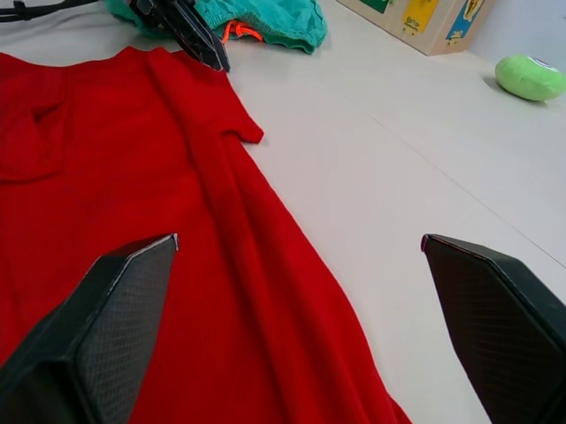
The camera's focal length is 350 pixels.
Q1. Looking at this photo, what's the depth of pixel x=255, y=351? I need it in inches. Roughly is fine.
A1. 7

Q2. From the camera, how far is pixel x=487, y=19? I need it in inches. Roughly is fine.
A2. 24

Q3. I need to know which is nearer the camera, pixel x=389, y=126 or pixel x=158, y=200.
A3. pixel x=158, y=200

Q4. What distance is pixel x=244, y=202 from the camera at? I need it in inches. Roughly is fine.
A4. 9

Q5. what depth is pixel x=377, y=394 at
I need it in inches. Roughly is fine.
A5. 6

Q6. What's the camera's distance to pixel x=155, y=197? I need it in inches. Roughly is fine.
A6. 9

